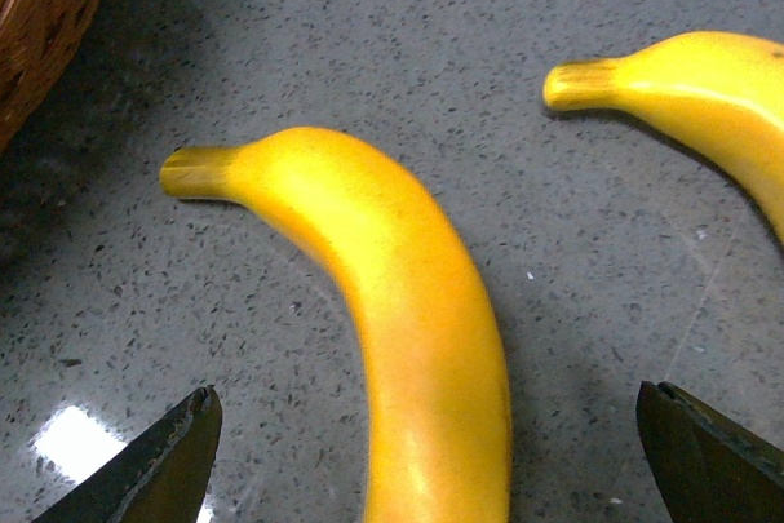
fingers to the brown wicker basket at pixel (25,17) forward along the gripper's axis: 8 centimetres
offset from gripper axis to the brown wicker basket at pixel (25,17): 10 centimetres to the left, 6 centimetres up
